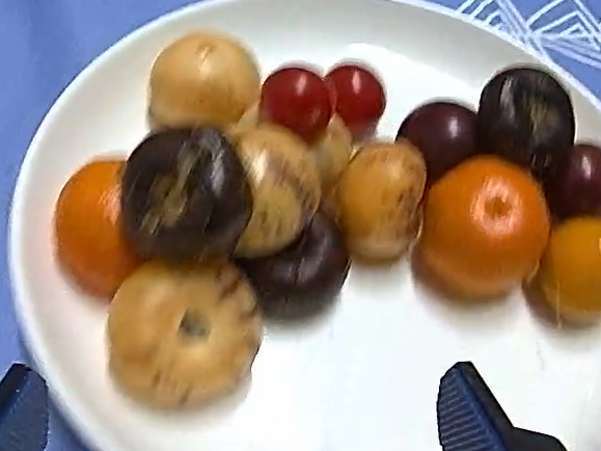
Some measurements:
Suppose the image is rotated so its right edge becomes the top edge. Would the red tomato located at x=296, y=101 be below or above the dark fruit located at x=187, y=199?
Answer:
above
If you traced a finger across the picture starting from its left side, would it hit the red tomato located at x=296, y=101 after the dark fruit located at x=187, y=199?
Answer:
yes
